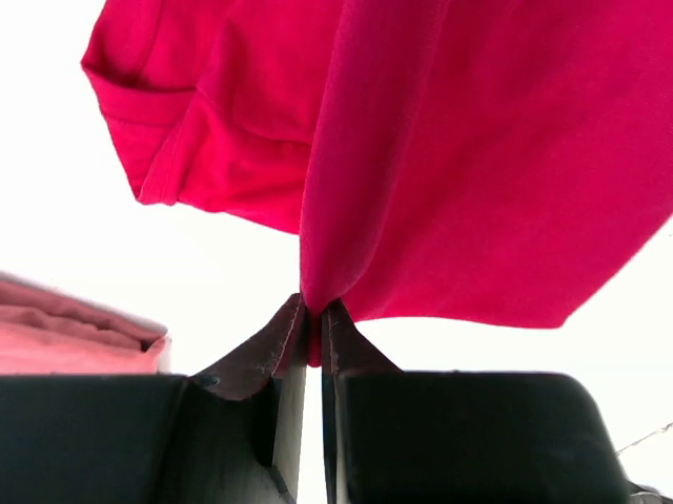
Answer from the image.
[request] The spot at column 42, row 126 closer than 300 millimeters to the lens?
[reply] Yes.
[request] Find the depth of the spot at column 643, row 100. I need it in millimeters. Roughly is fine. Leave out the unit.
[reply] 173
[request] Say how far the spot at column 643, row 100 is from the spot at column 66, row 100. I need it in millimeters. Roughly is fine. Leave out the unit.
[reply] 263
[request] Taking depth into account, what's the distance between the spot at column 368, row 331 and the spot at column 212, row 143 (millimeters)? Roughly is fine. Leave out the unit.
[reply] 144
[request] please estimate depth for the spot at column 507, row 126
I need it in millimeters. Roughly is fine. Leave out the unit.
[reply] 188
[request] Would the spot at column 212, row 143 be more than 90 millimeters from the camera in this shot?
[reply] Yes.
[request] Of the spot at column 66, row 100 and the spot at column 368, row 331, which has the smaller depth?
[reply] spot at column 66, row 100
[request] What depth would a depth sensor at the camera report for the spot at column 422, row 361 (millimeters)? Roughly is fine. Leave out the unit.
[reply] 270
